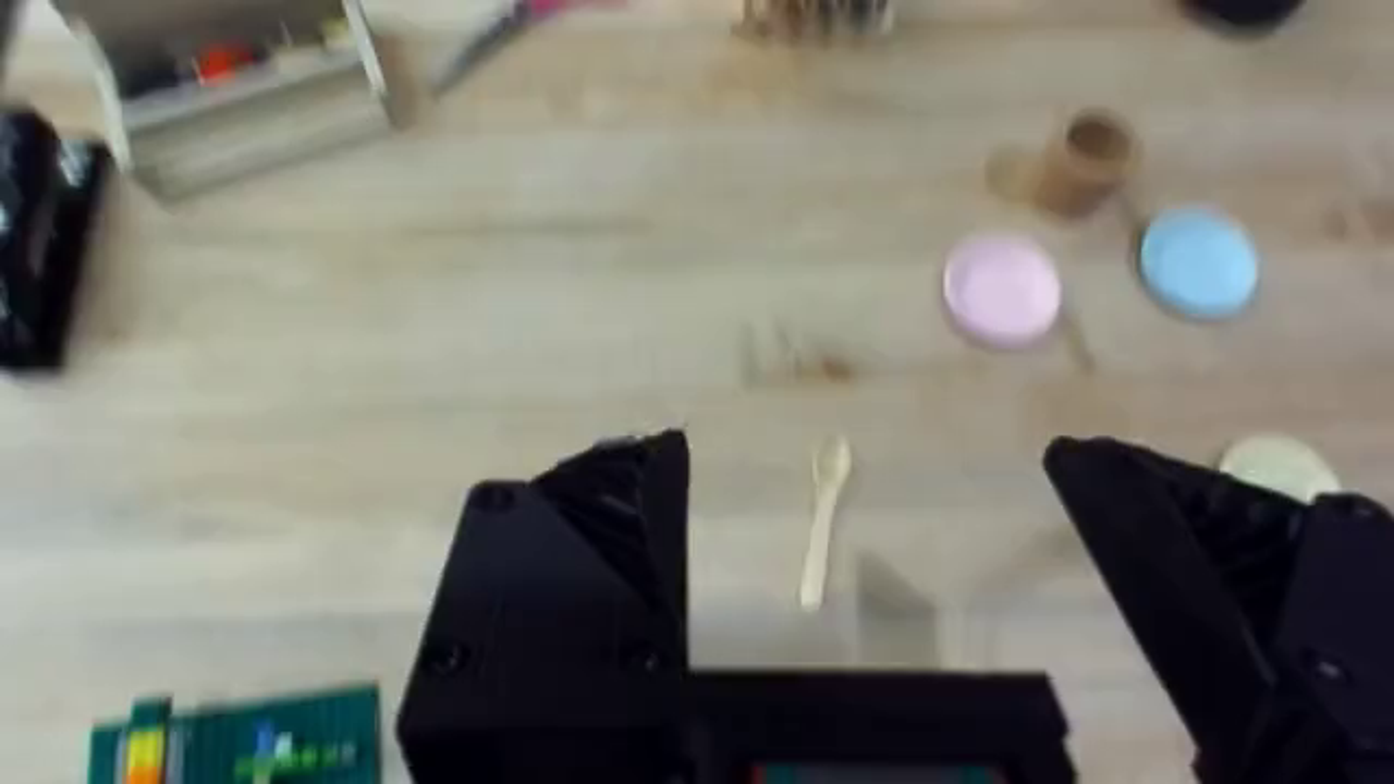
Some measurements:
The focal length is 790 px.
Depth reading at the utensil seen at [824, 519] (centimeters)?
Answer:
In camera coordinates, the utensil seen at [824, 519] has a depth of 49.6cm.
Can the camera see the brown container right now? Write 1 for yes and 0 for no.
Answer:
1
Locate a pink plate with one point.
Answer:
[1003, 292]
